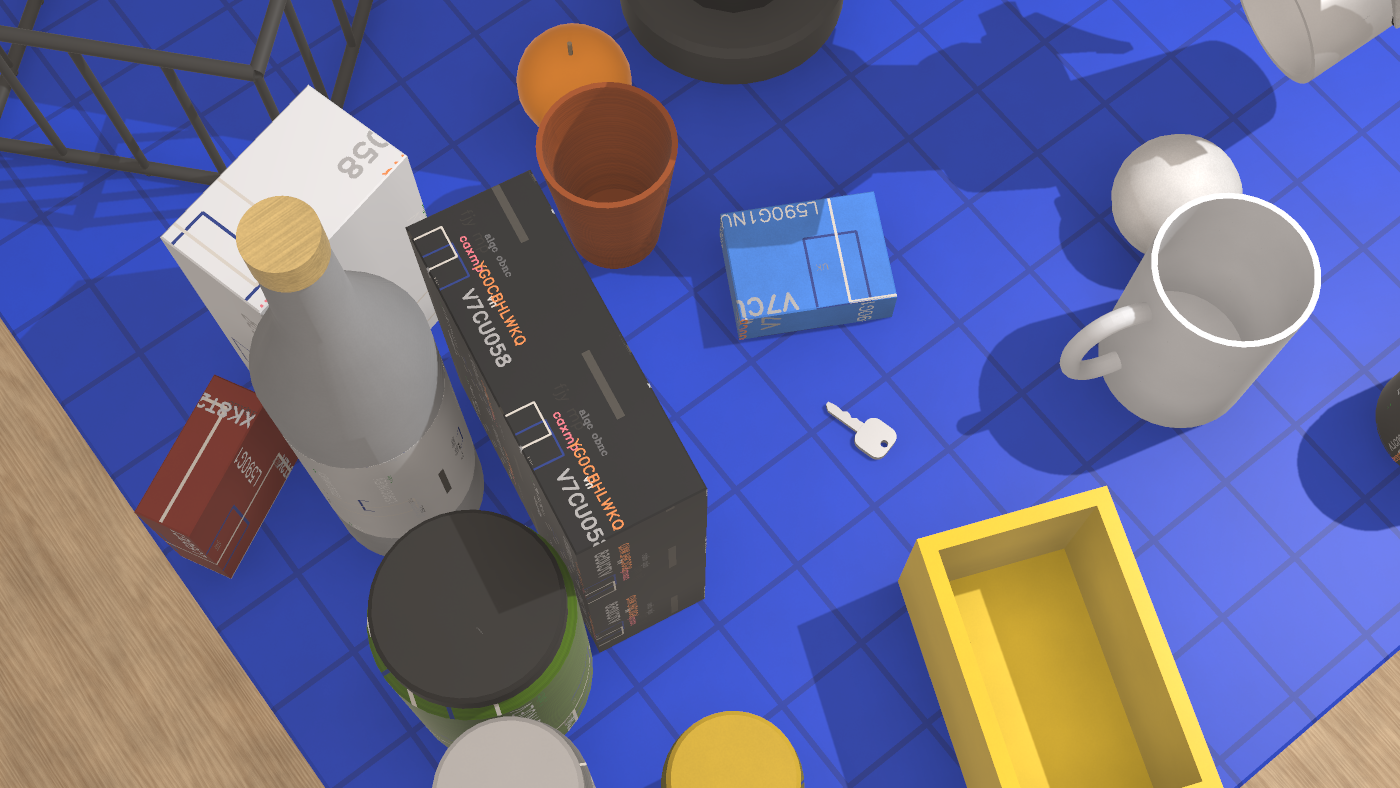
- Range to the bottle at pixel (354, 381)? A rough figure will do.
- 683 millimetres.
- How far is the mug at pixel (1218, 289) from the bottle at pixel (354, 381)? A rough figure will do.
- 469 millimetres.
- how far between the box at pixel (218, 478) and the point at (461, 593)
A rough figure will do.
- 159 millimetres.
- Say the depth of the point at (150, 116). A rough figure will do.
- 966 millimetres.
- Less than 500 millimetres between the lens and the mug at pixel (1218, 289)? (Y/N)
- N.
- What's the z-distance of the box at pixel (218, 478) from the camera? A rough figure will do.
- 809 millimetres.
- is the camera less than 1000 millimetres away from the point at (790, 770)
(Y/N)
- Y.
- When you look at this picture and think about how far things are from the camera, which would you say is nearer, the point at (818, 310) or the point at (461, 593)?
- The point at (461, 593).
